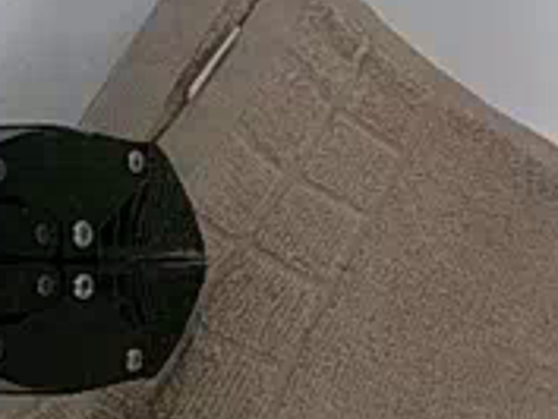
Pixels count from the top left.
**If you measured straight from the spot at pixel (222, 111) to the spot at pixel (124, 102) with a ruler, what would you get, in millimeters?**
30 mm.

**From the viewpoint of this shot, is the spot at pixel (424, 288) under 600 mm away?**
Yes.

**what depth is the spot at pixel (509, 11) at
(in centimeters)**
33.6 cm.

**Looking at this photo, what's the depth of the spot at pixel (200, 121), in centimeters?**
23.8 cm.

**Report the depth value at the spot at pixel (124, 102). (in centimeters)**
23.8 cm.

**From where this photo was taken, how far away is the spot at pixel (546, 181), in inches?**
10.2 in.

